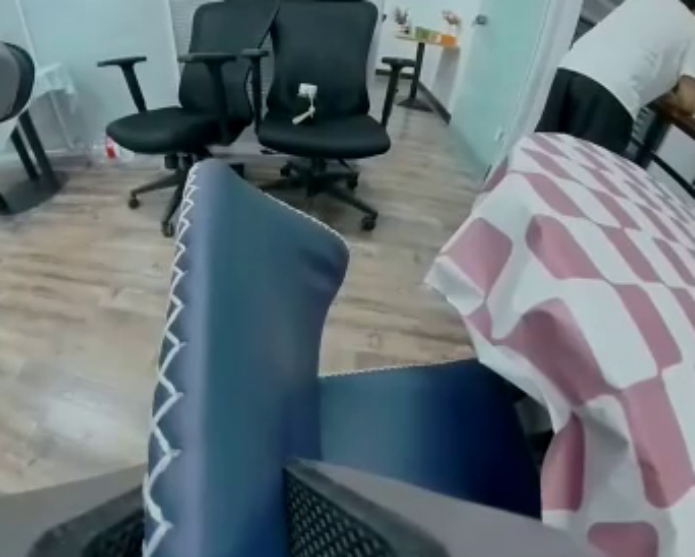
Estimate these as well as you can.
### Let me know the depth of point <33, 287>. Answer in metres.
about 0.883 metres

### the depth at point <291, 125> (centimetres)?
about 118.1 centimetres

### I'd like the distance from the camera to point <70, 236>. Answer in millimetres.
about 1133 millimetres

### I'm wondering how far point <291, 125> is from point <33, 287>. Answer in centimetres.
about 134.5 centimetres

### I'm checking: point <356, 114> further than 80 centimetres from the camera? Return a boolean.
true

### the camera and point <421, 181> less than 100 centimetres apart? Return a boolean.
false

